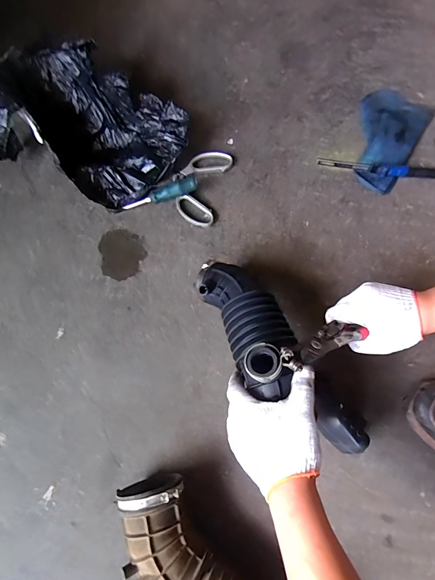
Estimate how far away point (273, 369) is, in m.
0.41
